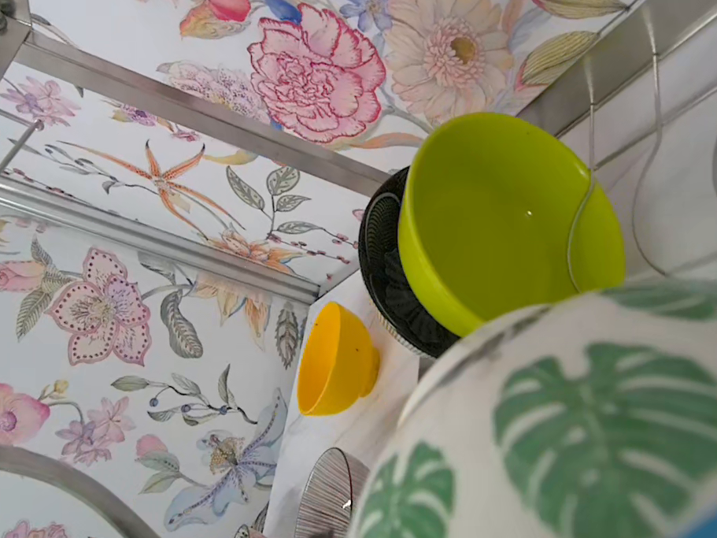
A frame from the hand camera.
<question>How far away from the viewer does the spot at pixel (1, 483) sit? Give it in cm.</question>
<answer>68.9 centimetres</answer>
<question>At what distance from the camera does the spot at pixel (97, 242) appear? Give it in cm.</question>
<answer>81.0 centimetres</answer>
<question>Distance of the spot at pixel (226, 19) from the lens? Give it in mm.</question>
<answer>437 millimetres</answer>
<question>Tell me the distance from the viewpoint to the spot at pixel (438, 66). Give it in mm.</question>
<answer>436 millimetres</answer>
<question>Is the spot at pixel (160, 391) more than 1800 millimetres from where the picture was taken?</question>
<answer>no</answer>
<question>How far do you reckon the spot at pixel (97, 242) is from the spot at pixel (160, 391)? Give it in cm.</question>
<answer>23.8 centimetres</answer>
